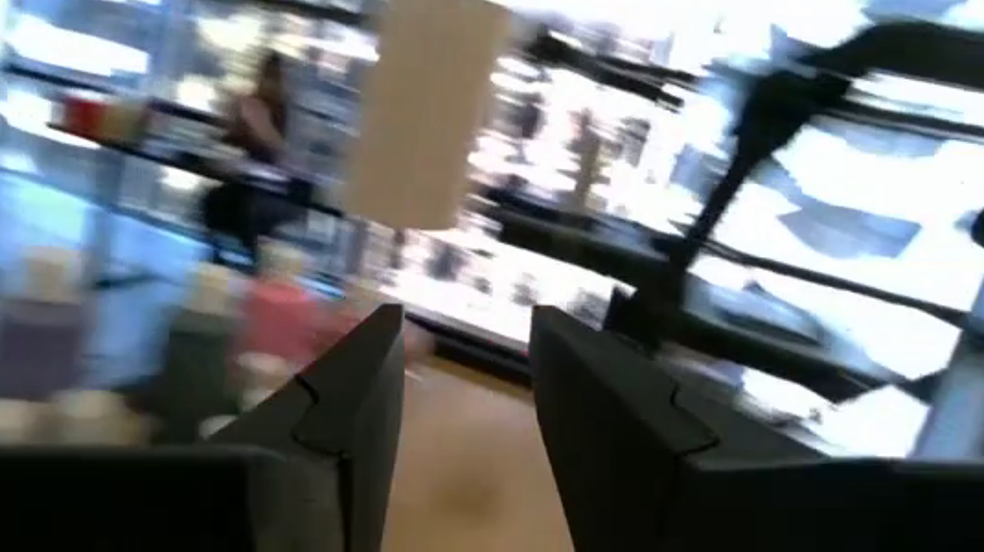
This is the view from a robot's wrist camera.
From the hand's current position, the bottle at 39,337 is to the left.
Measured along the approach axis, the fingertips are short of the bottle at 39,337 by 153 mm.
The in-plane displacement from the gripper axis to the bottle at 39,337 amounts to 190 mm to the left and 93 mm down.
